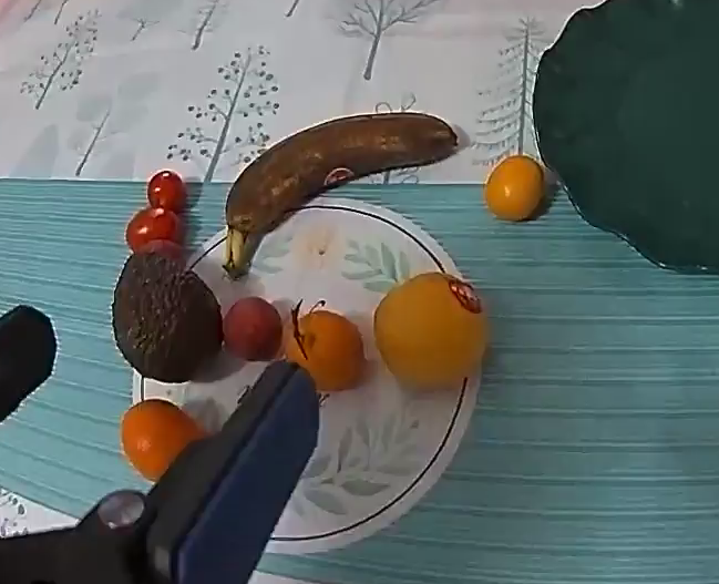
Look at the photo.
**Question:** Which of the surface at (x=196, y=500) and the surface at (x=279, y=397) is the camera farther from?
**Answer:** surface at (x=279, y=397)

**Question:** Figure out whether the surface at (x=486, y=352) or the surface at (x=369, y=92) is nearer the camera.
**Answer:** surface at (x=486, y=352)

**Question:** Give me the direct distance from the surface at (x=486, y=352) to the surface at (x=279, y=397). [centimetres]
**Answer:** 23.4

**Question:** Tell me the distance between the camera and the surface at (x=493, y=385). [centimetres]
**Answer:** 32.6

